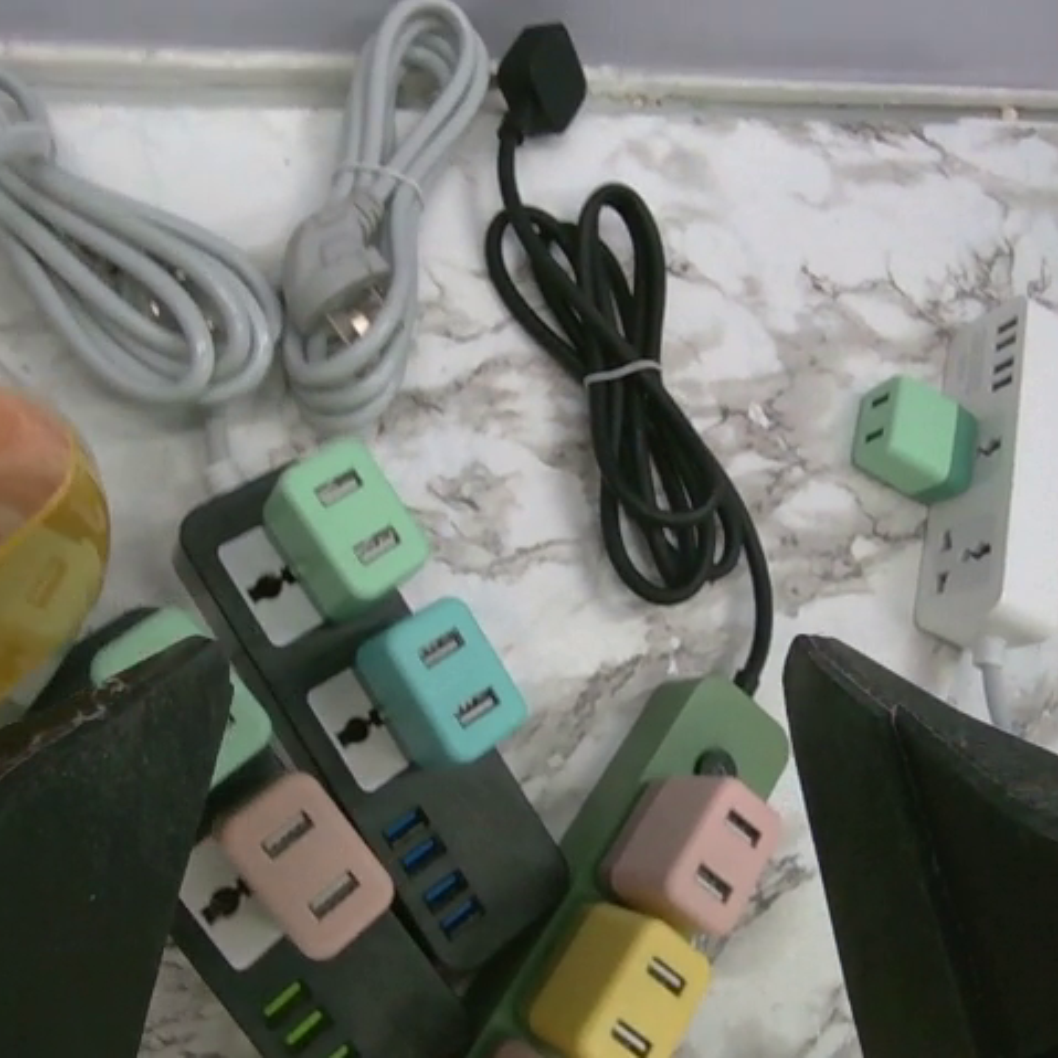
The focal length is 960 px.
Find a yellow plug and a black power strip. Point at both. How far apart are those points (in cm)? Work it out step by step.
Yellow plug: at (628, 979), depth ~ 24.7 cm
Black power strip: at (447, 820), depth ~ 28.5 cm
Offset in the image plane ~ 6.0 cm
Depth offset = 28.5 - 24.7 = 3.8 cm
Distance = sqrt(offset in the image plane**2 + depth offset**2) = sqrt(6.0**2 + 3.8**2) = 7.1 cm
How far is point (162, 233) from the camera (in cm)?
30.6
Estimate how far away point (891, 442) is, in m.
0.406
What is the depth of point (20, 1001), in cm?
9.0
